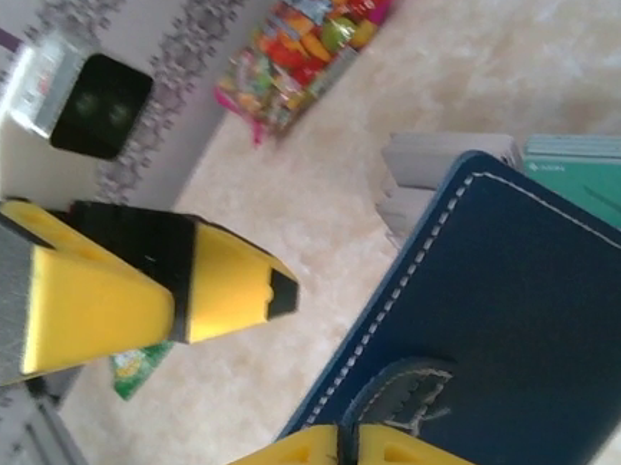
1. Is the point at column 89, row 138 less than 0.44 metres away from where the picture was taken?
yes
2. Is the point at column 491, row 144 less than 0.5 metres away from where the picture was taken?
yes
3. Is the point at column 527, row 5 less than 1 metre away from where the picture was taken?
yes
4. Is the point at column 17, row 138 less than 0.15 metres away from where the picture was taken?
no
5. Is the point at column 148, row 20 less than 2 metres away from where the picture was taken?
yes
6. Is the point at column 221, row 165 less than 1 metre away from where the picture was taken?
yes
